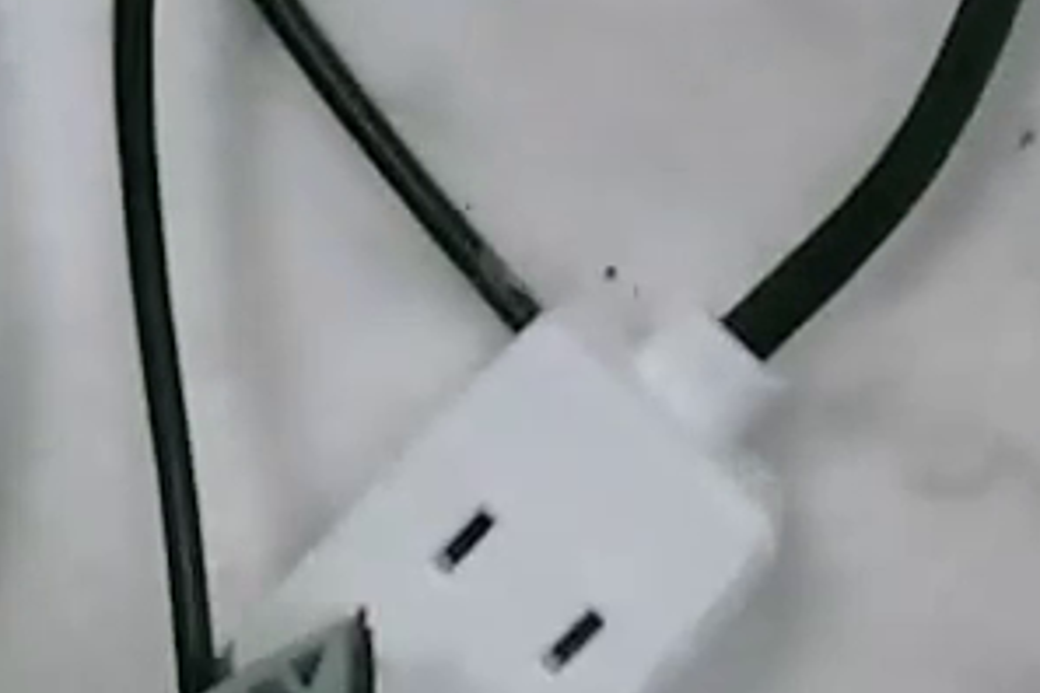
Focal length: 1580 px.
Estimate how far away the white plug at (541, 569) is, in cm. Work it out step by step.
Real span ≈ 2.8 cm
Endpoints: (417, 445), (652, 680)
Span in pixels = √((652 - 417)² + (680 - 445)²) = 332 px
Distance from the camera = focal length × real span / span in pixels = 1580 × 2.8 / 332 = 13.3 cm
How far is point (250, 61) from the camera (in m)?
0.142
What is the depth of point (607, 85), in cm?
13.7
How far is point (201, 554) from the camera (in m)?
0.152
